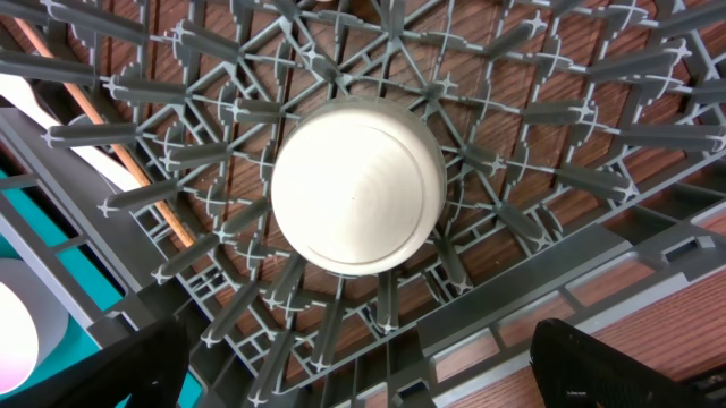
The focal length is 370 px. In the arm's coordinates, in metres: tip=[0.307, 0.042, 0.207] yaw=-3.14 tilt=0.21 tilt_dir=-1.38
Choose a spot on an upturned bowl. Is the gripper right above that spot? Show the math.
Upturned bowl: at (357, 187)
Where the gripper would land: (369, 220)
Error right in the picture ≈ -0.007 m
Error up in the picture ≈ 0.019 m
Picture right, in the arm's axes = (cos(yaw), sin(yaw)) = (cos(-3.14), sin(-3.14)) = (-1.000, -0.002)
Picture up, in the arm's axes = (-sin(yaw), cos(yaw)) = (0.002, -1.000)
Move = error right * picture right + error up * picture up = -0.007 * (-1.000, -0.002) + 0.019 * (0.002, -1.000) = (0.007, -0.019) m
Target = tip + move = (0.307, 0.042) + (0.007, -0.019) = (0.314, 0.023) m
Length of the move = sqrt(0.007^2 + (-0.019)^2) = 0.02025 m
Lined up (within 0.02 m)? 0.02025 >= 0.02, so no
